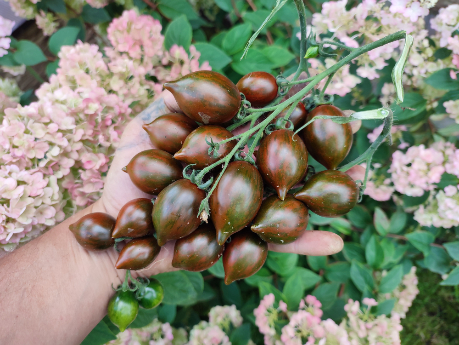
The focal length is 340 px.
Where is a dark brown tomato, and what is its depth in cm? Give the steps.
Location: (236, 199)
Edges: (219, 244), (249, 163)
Apparent size = sqrt((249 - 219)**2 + (244 - 163)**2) = 86 px
Real size ~ 5.8 cm
Distance = focal length * real size / apparent size = 340 * 5.8 / 86 = 22.9 cm
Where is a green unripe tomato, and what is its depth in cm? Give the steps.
Location: (123, 309)
Edges: (120, 330), (125, 291)
Apparent size = sqrt((125 - 120)**2 + (330 - 291)**2) = 39 px
Real size ~ 3.1 cm
Distance = focal length * real size / apparent size = 340 * 3.1 / 39 = 27.0 cm
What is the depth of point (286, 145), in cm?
23.3
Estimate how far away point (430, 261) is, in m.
0.37
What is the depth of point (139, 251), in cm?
24.7
